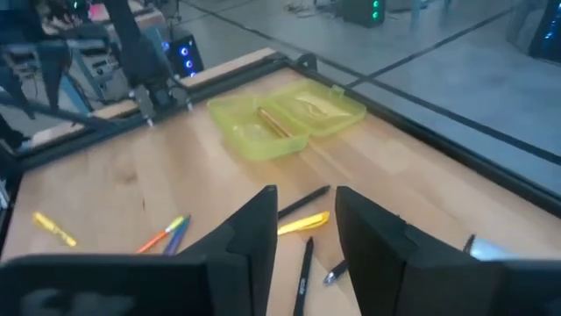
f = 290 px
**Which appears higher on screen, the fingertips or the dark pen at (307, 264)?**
The fingertips.

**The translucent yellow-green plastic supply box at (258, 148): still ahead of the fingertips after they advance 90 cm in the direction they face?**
No.

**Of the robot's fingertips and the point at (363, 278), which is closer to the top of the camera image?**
The robot's fingertips.

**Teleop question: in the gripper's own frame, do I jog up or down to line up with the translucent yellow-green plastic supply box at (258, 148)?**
Down.

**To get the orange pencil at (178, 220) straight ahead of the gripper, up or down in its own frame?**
Down.

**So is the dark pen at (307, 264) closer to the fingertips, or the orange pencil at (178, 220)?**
The dark pen.

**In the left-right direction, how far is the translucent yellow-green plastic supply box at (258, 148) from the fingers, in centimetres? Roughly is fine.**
5 cm to the left.

